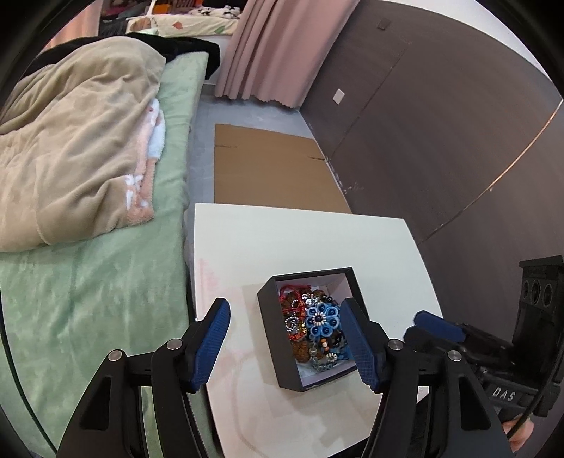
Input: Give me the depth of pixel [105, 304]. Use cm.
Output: 17.5
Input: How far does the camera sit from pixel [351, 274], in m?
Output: 0.246
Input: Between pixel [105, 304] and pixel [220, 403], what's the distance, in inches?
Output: 6.5
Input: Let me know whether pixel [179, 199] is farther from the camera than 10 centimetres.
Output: yes
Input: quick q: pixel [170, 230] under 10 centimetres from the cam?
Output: no
